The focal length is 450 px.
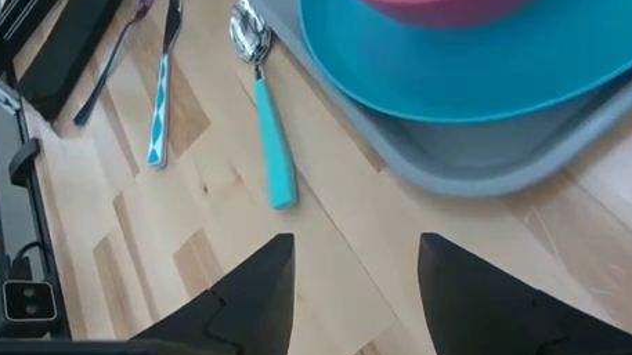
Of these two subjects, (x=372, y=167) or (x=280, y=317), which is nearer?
(x=280, y=317)

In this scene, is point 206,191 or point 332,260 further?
point 206,191

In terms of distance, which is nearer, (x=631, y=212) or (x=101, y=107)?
(x=631, y=212)

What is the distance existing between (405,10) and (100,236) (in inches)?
14.01

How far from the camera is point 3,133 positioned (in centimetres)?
60.6

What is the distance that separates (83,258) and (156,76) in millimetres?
194

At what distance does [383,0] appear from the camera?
223 millimetres

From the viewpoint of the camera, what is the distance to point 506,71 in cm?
26.4

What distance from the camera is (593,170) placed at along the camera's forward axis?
23.1 cm

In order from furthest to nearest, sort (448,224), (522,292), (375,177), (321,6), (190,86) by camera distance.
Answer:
(190,86) → (321,6) → (375,177) → (448,224) → (522,292)

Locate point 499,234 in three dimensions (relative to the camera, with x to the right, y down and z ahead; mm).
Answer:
(101, 31, 247)

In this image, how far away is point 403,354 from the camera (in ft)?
0.842

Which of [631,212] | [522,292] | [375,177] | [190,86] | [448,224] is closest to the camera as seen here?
[522,292]

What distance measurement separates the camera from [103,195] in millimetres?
447

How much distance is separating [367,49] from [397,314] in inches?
7.00

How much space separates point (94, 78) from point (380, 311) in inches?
17.03

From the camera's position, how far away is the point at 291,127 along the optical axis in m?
0.344

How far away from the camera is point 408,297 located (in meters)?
0.263

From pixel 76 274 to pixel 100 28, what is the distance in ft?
0.949

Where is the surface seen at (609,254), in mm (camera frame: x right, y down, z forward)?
(143, 38, 219)

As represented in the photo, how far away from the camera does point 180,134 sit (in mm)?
410

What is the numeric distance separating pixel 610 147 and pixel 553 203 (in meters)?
0.040

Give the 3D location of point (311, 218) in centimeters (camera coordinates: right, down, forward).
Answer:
(-0.3, 2.9, 31.2)
